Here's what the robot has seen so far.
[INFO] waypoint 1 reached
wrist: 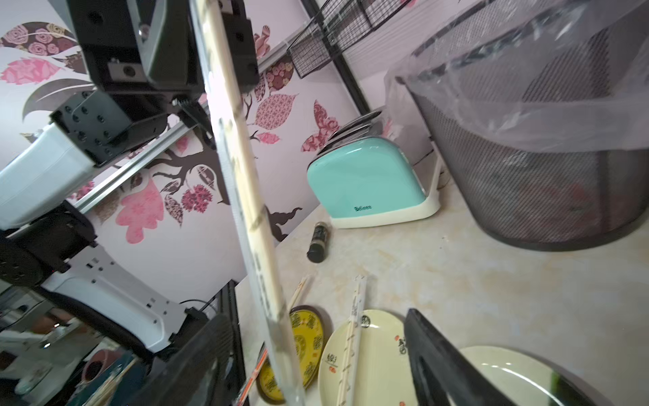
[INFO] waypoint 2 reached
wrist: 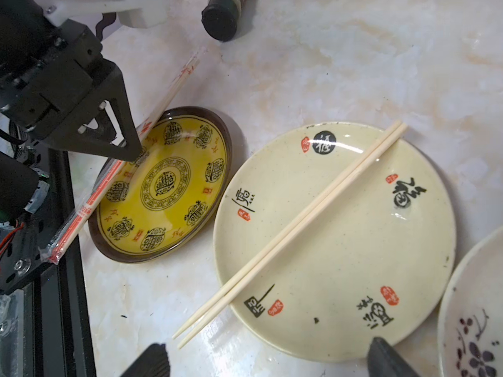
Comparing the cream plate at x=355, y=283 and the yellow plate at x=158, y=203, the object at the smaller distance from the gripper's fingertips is the cream plate.
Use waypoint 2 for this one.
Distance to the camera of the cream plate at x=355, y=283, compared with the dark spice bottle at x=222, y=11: closer.
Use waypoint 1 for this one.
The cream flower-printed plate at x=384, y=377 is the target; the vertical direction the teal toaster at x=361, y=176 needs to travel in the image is down.
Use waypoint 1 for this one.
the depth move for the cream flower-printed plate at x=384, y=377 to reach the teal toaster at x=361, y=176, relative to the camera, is farther
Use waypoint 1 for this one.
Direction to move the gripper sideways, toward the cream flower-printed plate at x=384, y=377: right.
